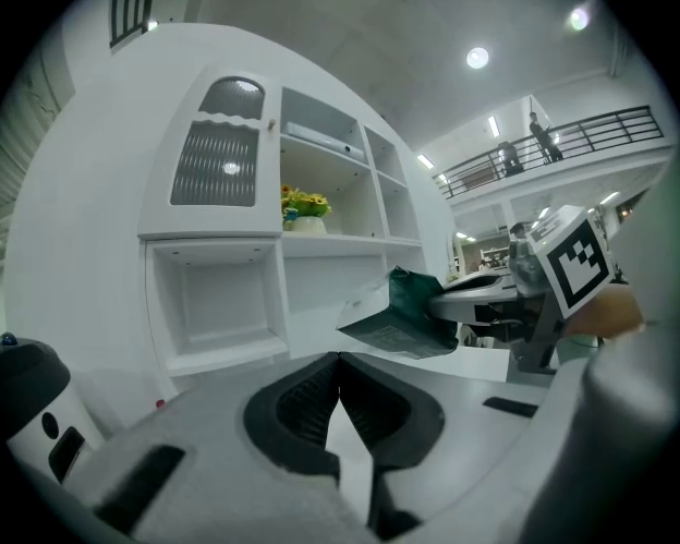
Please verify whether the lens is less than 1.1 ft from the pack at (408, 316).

yep

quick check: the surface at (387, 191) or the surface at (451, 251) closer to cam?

the surface at (387, 191)

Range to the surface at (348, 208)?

2.4 ft

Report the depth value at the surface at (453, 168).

11.5 ft

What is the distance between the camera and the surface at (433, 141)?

10.6 ft

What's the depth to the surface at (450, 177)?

12.3 ft

